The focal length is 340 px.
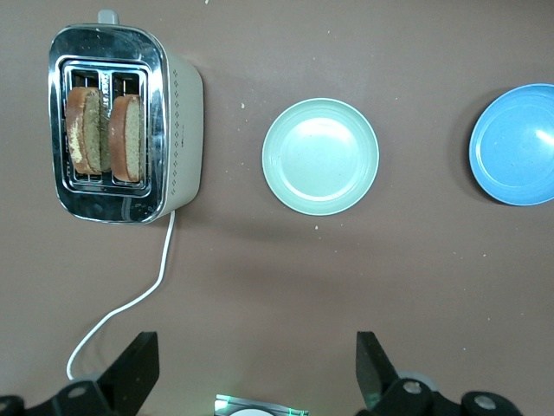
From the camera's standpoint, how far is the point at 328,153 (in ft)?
1.924

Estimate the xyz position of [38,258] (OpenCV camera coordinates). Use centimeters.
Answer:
(-48.1, 9.4, 66.3)

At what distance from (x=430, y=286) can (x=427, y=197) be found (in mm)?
171

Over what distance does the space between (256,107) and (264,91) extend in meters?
0.029

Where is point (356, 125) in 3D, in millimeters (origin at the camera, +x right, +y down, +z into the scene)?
(129, -146, 568)

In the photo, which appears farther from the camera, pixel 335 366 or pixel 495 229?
pixel 335 366

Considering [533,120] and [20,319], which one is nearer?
[533,120]

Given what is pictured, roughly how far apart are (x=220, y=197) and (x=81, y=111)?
28.1 centimetres

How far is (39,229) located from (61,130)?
1.073ft

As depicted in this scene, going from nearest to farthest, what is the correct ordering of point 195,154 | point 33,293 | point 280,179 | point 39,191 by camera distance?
point 195,154 → point 280,179 → point 39,191 → point 33,293

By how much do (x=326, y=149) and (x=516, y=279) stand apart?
0.430 meters

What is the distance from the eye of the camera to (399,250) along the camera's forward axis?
62.1 centimetres

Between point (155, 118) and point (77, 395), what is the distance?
0.372 m

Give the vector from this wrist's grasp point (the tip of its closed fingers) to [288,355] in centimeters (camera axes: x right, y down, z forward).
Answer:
(2.8, 22.8, 51.0)

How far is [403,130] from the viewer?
579 millimetres

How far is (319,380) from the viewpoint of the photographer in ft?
2.238

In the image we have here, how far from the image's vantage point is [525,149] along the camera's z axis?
56.5 cm

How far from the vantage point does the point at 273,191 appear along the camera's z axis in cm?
58.9

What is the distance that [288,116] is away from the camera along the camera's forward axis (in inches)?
22.33

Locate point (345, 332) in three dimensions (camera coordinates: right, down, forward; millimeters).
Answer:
(130, 237, 658)

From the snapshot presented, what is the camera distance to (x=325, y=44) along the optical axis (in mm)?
559

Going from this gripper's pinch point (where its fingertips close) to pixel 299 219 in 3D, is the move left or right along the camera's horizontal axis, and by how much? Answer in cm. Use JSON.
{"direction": "right", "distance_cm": 4.6}

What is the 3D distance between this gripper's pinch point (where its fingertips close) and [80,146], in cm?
34.0

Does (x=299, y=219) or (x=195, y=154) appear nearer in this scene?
(x=195, y=154)

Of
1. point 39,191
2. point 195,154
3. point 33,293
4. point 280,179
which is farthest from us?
point 33,293

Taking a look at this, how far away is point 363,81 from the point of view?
1.862 ft

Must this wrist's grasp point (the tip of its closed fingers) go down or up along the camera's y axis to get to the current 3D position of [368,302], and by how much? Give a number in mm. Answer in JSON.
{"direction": "down", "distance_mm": 111}
